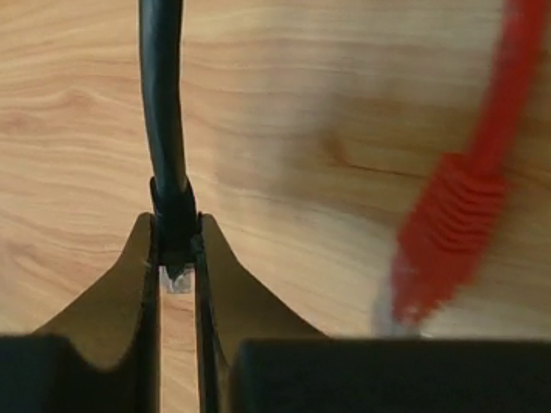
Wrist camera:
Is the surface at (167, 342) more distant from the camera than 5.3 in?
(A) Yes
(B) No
A
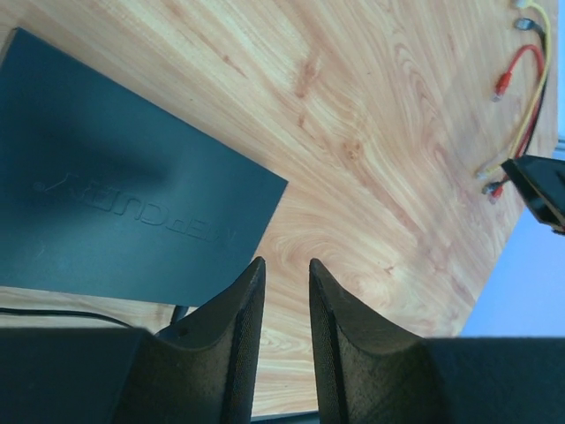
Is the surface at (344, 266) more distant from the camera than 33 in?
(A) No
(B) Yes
A
